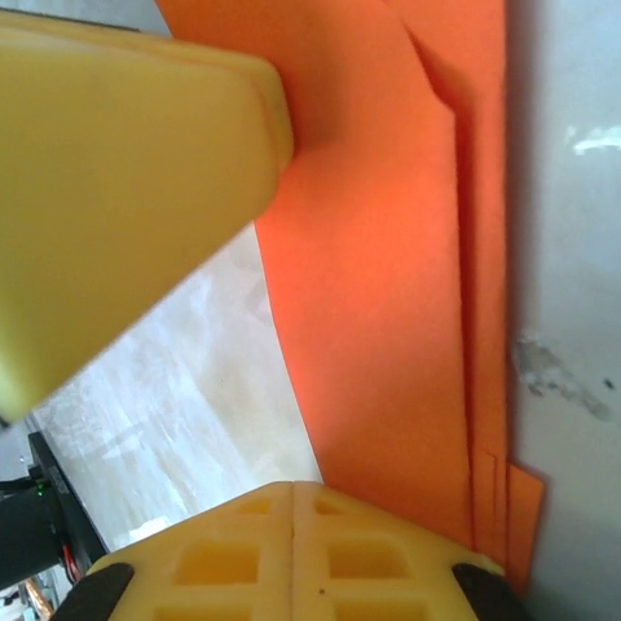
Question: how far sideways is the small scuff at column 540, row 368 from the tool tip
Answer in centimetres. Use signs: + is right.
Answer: 2.6

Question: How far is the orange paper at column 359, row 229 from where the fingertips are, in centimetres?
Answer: 5.4

